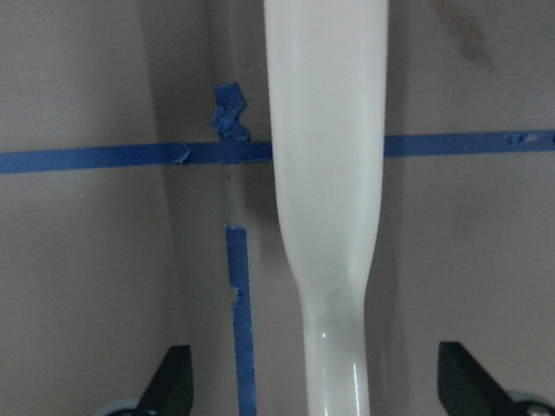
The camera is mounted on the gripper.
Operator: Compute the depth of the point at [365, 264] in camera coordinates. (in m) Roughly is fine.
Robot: ~0.15 meters
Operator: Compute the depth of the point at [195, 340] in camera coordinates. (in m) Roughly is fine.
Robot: ~0.22 meters
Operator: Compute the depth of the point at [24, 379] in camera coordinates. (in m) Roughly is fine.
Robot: ~0.22 meters
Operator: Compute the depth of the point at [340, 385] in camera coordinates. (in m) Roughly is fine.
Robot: ~0.16 meters
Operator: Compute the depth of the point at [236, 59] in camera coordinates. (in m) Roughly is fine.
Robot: ~0.18 meters
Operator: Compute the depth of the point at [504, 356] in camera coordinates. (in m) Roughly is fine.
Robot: ~0.22 meters
